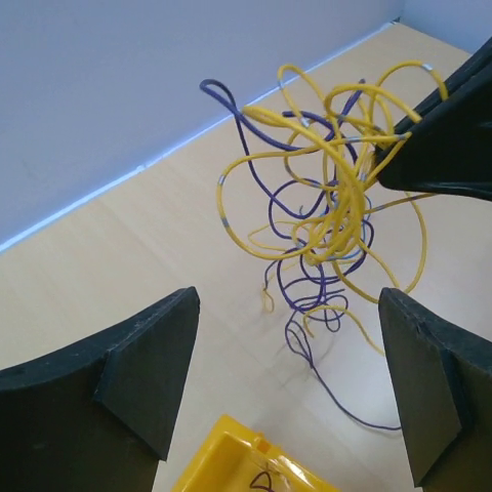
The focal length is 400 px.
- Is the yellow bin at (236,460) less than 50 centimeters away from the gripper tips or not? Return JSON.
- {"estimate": true}
